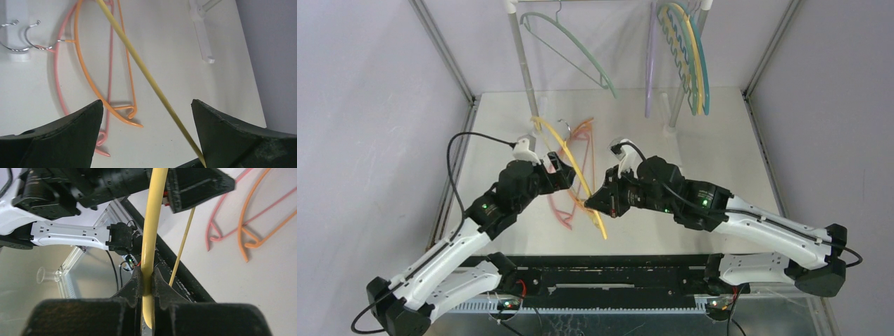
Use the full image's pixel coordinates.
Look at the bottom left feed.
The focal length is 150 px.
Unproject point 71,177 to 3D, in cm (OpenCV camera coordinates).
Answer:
(-8.7, -8.3, 16.6)

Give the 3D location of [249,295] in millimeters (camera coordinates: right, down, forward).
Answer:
(228, 99, 341)

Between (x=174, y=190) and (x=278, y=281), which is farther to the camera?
(x=278, y=281)

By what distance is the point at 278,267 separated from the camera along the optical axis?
32.1 cm

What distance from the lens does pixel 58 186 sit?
199 millimetres

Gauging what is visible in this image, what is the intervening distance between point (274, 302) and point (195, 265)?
0.187m

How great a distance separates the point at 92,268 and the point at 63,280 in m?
0.260

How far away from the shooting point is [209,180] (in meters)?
0.177

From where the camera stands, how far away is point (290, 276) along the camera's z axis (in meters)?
0.308

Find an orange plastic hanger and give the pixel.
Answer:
[241, 227]

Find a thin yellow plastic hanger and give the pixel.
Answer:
(151, 220)

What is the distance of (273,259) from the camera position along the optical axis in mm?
329

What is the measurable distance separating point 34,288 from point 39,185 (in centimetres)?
105.4

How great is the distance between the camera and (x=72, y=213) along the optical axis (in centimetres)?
22.6

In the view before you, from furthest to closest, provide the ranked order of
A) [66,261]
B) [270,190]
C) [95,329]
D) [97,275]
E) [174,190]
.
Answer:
[66,261], [97,275], [270,190], [174,190], [95,329]

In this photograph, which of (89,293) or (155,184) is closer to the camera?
(155,184)

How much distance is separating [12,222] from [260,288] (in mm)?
526

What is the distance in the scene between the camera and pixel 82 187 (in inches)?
7.23

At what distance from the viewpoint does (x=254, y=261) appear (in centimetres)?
34.9
